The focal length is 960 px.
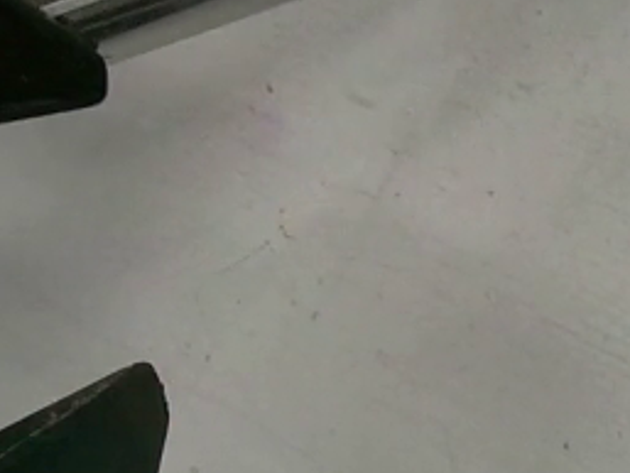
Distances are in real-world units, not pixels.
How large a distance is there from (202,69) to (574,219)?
15.8 cm

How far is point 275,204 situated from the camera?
0.35 m

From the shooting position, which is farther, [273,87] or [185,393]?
[273,87]

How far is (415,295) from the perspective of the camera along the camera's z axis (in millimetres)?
316

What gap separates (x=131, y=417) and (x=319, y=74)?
9.31 inches

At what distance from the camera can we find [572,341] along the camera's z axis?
0.951 feet

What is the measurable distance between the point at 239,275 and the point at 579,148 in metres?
0.13

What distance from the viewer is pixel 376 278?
1.061 feet

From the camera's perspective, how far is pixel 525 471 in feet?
0.93

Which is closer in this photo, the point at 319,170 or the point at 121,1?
the point at 121,1

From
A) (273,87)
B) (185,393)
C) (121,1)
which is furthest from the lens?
(273,87)

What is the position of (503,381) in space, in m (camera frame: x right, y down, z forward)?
(0.059, 0.045, 0.295)

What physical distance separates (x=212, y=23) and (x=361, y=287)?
10.2 cm

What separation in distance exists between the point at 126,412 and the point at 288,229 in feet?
0.68

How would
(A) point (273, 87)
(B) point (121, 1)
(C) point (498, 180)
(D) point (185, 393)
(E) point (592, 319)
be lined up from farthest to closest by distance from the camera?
1. (A) point (273, 87)
2. (D) point (185, 393)
3. (C) point (498, 180)
4. (E) point (592, 319)
5. (B) point (121, 1)

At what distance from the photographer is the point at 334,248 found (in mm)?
333

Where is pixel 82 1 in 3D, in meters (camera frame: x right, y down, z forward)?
(-0.060, -0.062, 0.268)

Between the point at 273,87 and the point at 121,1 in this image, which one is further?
the point at 273,87

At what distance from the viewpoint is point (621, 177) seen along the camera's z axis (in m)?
0.30

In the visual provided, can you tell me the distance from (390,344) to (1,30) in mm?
150

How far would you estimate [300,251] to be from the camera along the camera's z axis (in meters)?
0.34

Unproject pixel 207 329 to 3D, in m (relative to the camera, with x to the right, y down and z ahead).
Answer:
(-0.037, 0.033, 0.344)

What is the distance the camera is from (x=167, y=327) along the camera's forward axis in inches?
13.78
